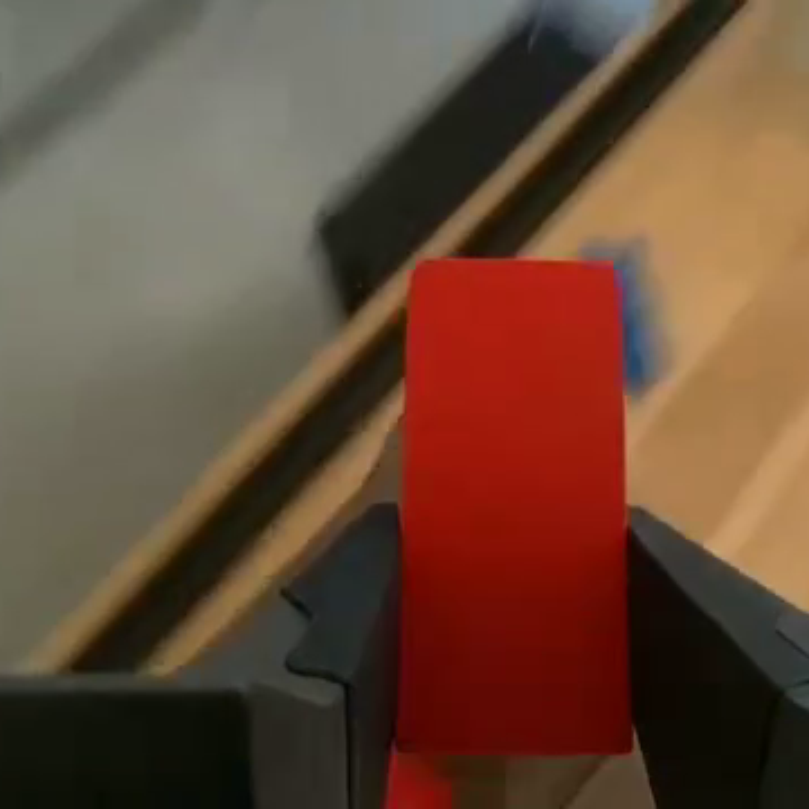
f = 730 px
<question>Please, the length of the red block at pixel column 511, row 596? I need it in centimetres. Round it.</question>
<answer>6</answer>
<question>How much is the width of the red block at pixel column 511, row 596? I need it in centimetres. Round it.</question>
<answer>3</answer>
